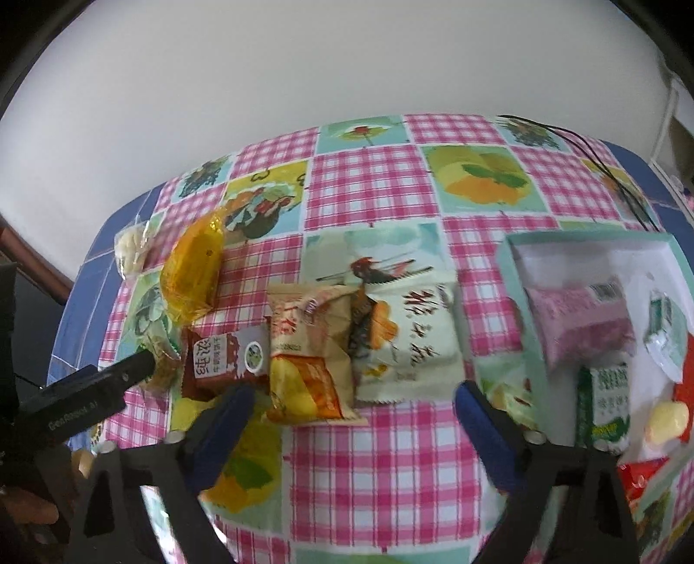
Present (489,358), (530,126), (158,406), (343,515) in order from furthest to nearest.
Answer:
(530,126)
(158,406)
(489,358)
(343,515)

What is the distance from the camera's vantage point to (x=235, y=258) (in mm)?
236

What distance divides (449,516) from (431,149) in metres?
0.336

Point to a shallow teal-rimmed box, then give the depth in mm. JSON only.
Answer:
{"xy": [508, 278], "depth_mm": 163}

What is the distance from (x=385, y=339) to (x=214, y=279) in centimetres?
15.3

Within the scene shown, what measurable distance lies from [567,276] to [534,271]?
0.033 meters

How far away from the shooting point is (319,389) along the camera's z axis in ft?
0.442

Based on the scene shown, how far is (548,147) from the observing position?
23.7 cm

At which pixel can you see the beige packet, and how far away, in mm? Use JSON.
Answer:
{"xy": [312, 347], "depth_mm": 149}

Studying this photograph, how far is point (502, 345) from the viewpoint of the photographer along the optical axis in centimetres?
15.9

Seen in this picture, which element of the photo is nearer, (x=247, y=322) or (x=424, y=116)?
(x=247, y=322)

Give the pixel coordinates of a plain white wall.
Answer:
[304, 65]

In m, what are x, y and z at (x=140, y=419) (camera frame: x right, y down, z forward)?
(-0.204, 0.110, 0.179)

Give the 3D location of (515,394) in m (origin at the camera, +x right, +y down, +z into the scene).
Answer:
(0.106, 0.057, 0.143)

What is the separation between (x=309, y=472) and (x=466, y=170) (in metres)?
0.299

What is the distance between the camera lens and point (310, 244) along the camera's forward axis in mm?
225

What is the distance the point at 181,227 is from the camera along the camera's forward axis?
0.283 meters

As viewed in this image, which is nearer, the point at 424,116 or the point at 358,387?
the point at 358,387

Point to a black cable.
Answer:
(601,166)

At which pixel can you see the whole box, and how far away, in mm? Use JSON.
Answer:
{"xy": [531, 340], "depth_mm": 135}

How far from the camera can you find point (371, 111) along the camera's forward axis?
11.94 inches

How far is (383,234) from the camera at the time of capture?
0.706ft
